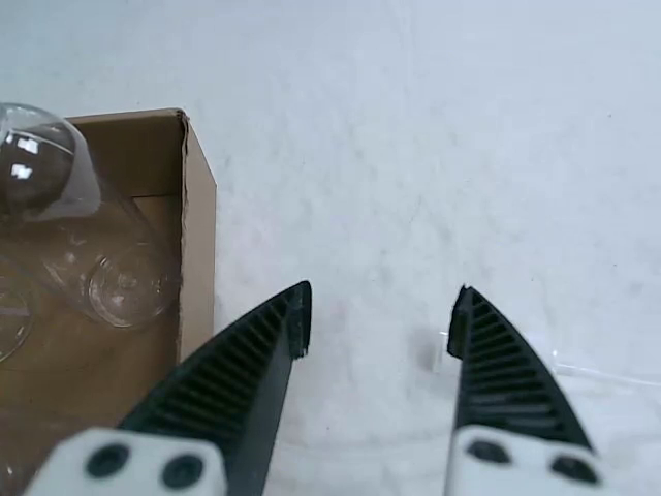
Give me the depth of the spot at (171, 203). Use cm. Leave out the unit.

22.7

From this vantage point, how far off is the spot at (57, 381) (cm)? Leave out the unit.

19.4

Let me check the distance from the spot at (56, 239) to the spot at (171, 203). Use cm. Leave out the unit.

5.3

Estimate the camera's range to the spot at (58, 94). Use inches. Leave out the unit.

10.5

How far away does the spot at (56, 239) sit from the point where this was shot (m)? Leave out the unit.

0.215

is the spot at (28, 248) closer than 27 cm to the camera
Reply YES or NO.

YES

